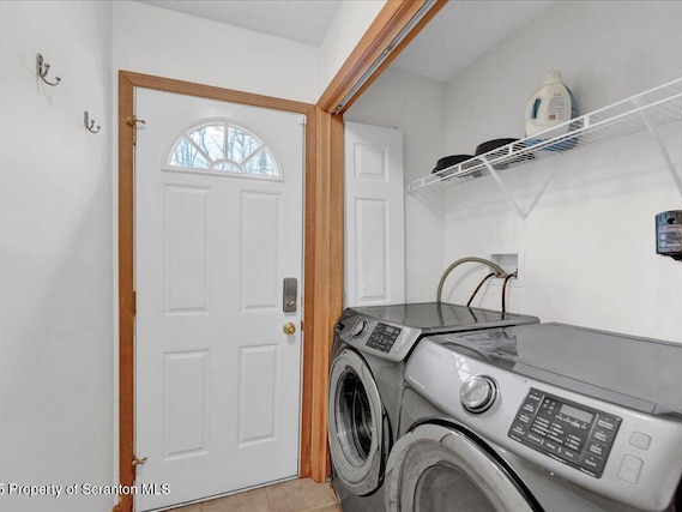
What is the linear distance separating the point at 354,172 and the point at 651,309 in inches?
59.0

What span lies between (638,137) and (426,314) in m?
1.08

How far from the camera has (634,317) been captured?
1.20 meters

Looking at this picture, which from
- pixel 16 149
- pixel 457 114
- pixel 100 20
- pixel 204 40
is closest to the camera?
pixel 16 149

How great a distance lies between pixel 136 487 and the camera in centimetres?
163

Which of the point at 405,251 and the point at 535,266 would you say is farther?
the point at 405,251

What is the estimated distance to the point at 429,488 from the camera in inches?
38.9

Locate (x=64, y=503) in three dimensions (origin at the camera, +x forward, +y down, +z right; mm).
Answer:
(1055, 799, -896)

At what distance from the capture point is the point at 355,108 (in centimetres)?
206

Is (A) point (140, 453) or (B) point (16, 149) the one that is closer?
(B) point (16, 149)

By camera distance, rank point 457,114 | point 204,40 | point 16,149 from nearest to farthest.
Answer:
1. point 16,149
2. point 204,40
3. point 457,114

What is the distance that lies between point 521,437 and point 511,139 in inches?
48.3

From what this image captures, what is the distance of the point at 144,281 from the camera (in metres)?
1.66

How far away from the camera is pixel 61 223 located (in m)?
1.10

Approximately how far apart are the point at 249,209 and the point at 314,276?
0.54m

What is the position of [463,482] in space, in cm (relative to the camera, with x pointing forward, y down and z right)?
(87, 61, 33)

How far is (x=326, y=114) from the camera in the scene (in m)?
1.92

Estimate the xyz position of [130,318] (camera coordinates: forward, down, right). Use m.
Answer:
(1.62, 0.31, -1.05)

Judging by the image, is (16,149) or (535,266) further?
(535,266)

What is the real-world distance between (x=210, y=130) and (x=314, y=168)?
608 millimetres

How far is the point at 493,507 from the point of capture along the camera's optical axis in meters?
0.76

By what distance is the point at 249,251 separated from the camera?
72.7 inches

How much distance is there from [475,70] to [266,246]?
168 centimetres
